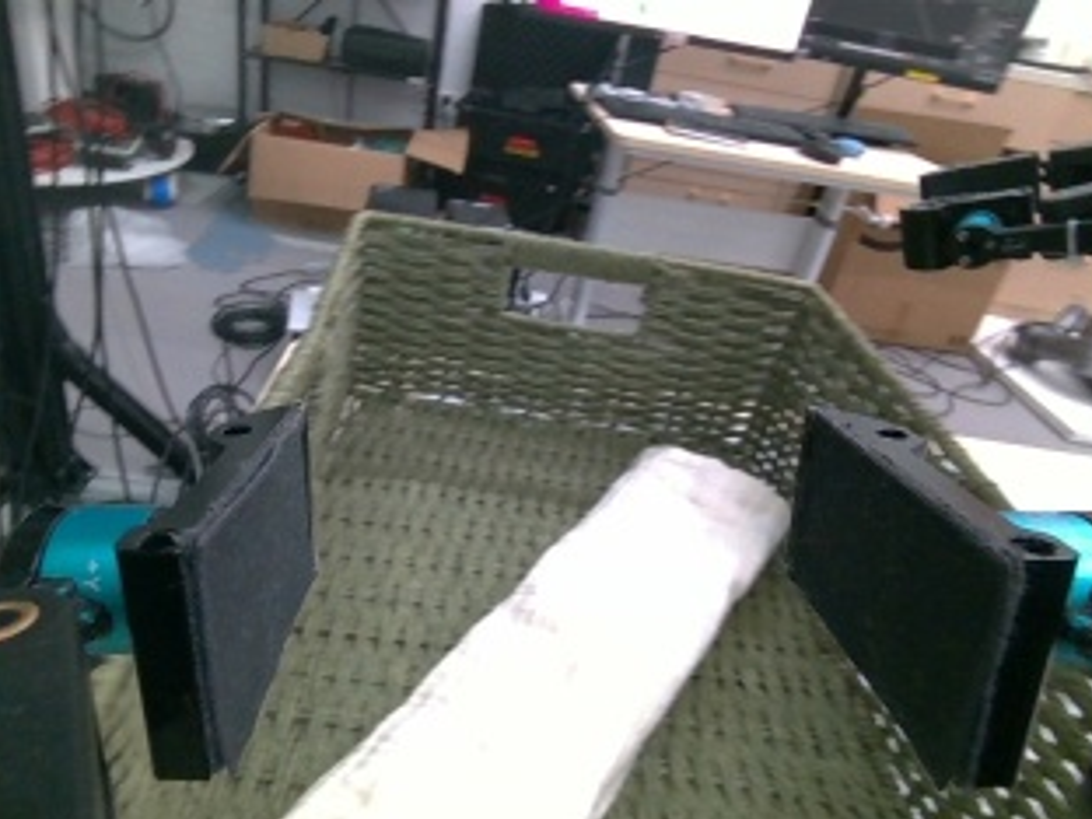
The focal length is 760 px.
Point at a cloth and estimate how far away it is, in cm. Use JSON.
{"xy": [498, 761], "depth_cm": 24.6}
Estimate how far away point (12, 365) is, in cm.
111.4
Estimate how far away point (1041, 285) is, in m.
2.678
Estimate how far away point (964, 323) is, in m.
2.422
